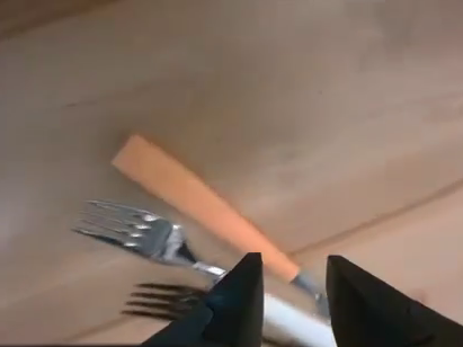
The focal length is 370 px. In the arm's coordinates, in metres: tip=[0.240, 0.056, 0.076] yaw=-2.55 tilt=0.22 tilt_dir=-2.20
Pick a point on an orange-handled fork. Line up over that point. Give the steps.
Orange-handled fork: pixel (199, 203)
Where the gripper would land: (247, 199)
Gap right in the picture ≈ -0.025 m
Gap up in the picture ≈ 0.000 m
Picture right, in the arm's axes = (cos(yaw), sin(yaw)) = (cos(-2.55), sin(-2.55)) = (-0.830, -0.558)
Picture up, in the arm's axes = (-sin(yaw), cos(yaw)) = (0.558, -0.830)
Move = gap right × picture right + gap up × picture up = -0.025 × (-0.830, -0.558) + 0.000 × (0.558, -0.830) = (0.021, 0.014) m
New position = tip + move = (0.240, 0.056) + (0.021, 0.014) = (0.261, 0.070) m
Length of the move = √(0.021² + 0.014²) = 0.025 m
Lined up before the move (within 0.02 m)? 0.025 ≥ 0.02, so no
